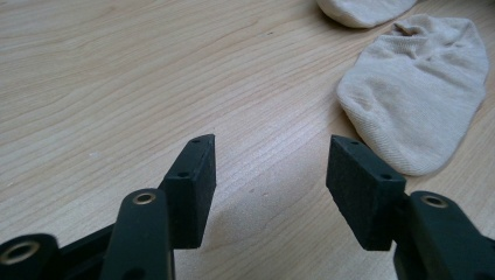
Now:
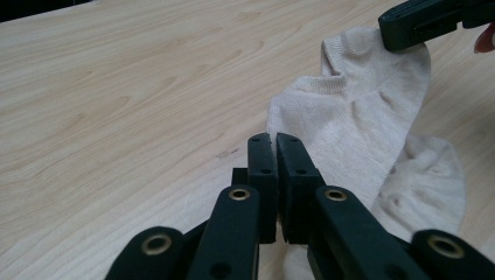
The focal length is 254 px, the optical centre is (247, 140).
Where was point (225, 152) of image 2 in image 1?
[262, 33]
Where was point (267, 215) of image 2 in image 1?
on the gripper
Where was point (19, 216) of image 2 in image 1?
[70, 74]
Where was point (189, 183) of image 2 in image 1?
[232, 53]
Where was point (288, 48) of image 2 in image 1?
out of view
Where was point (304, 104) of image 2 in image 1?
out of view
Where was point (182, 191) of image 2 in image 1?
[226, 58]
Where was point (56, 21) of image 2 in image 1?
out of view
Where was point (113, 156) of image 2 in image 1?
[153, 35]
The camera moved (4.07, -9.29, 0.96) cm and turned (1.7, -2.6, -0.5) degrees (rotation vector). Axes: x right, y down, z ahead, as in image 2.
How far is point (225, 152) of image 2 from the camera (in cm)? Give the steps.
Same point in image 1: (262, 33)
Lens distortion: small
With the camera's turn undone = (262, 33) rotated by (-1.7, 2.6, 0.5) degrees = (274, 42)
Shift in y = 42 − 152 = -110 px
Pixels from centre = 42 − 140 = -98 px
Depth = (focal length × move down − pixels from centre × move ahead) ÷ shift = (254 × (-9.29) − (-98) × 0.96) ÷ (-110) = (-2359.66 − (-94.08)) ÷ (-110) = -2265.58 ÷ (-110) = 20.6 cm
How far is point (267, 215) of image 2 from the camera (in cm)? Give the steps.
Same point in image 1: it moves with the camera, so can't triangulate
Estimated depth ≈ 7.9 cm
